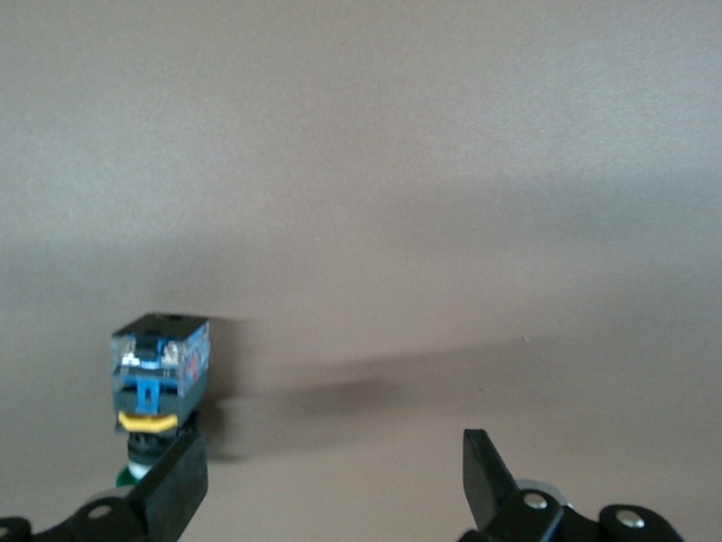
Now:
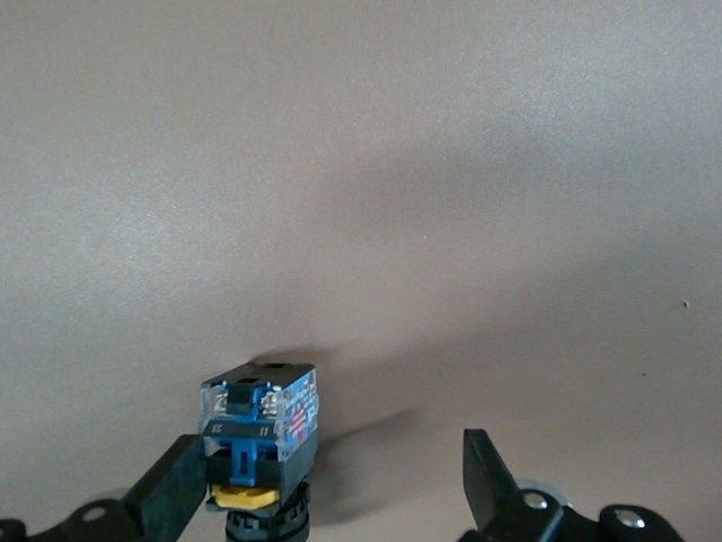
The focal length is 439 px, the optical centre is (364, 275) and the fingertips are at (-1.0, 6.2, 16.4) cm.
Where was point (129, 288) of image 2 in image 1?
[62, 229]
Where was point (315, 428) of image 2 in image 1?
[207, 369]
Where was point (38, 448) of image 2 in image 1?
out of view
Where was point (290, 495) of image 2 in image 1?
[185, 420]
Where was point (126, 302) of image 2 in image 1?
[58, 240]
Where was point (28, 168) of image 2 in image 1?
out of view
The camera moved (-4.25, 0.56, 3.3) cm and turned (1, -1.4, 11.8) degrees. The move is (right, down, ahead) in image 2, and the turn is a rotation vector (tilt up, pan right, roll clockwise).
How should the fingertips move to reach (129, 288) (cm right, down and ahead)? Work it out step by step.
In image 1: (62, 229)
Lens distortion: small
With the camera's turn undone = (62, 229) rotated by (-1, 1.4, -11.8) degrees = (75, 298)
Parallax in x = 75 − 129 = -54 px
Pixels from centre = 75 − 364 = -289 px
Depth = (focal length × move right − pixels from centre × move ahead) / parallax = (439 × (-4.25) − (-289) × 3.3) / (-54) = (-1865.75 − (-953.7)) / (-54) = -912.05 / (-54) = 16.9 cm
Right of the camera = (x − centre x) × depth / focal length = (129 − 364) × 16.9 / 439 = -9.0 cm
Down from the camera = (y − centre y) × depth / focal length = (288 − 275) × 16.9 / 439 = 0.5 cm
Offset = (right, down, depth) − fingertips = (-9.0, 0.5, 16.9) − (-1.0, 6.2, 16.4) = (-8.0, -5.7, 0.5) cm
Between the fingers? no
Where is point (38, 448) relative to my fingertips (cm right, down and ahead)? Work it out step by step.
In image 1: out of view, so can't triangulate
Depth ≈ 17.4 cm
Right of the camera ≈ -13.1 cm
Down from the camera ≈ 6.9 cm
Offset = (right, down, depth) − fingertips = (-13.1, 6.9, 17.4) − (-1.0, 6.2, 16.4) = (-12.1, 0.7, 1.0) cm
Between the fingers? no
